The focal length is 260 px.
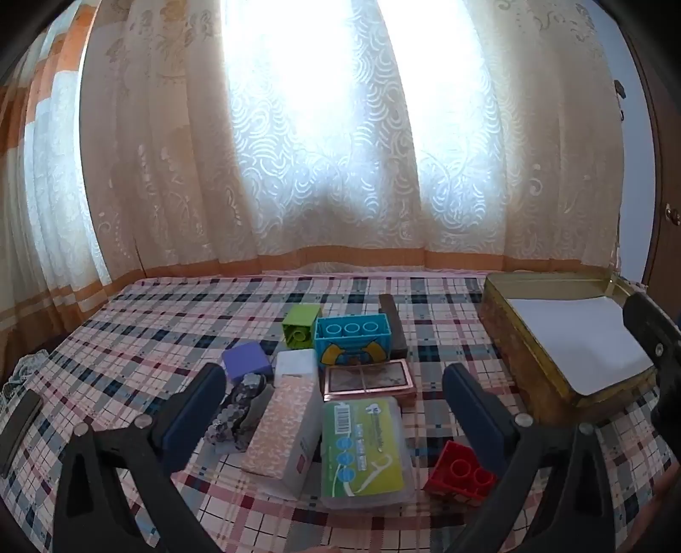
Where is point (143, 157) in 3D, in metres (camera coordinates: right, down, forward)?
(-0.365, -0.258, 0.351)

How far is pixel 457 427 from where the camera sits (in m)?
0.16

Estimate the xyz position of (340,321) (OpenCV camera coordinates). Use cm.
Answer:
(0.7, 2.7, 23.5)

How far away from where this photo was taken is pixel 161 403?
193mm

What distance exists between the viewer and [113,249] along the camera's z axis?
440 millimetres

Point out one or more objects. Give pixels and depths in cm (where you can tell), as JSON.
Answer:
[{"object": "pink patterned box", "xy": [284, 430], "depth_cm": 13.3}, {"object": "copper-framed case", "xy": [367, 380], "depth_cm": 19.4}, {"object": "red brick", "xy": [460, 472], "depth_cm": 11.4}, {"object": "purple block", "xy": [247, 362], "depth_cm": 21.8}, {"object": "dark flat bar", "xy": [393, 325]}, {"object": "green-labelled plastic case", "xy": [364, 451], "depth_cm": 13.2}]

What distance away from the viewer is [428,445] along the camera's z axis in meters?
0.15

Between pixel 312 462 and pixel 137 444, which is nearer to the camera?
pixel 137 444

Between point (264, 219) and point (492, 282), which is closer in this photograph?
point (492, 282)

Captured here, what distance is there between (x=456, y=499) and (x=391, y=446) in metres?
0.06

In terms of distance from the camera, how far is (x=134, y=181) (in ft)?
1.23

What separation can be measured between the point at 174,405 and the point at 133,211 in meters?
0.54

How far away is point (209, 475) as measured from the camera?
0.441ft

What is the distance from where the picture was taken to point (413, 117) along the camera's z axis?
0.960ft

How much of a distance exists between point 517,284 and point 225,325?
377 millimetres

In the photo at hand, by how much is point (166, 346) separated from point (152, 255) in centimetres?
29.9

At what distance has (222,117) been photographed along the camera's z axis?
0.988 ft
